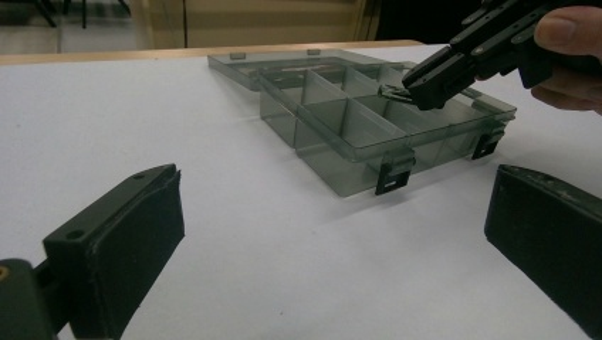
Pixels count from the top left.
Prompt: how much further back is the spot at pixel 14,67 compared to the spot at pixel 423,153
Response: Close to 7.5 centimetres.

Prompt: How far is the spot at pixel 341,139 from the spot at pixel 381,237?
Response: 6.5 centimetres or so.

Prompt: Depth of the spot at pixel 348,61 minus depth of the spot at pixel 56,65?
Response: The spot at pixel 348,61 is 12.6 centimetres farther back.

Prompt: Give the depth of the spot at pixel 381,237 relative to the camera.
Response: The depth is 18.8 centimetres.

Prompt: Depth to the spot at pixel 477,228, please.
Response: 20.6 centimetres.

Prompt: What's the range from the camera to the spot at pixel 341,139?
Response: Close to 19.1 centimetres.

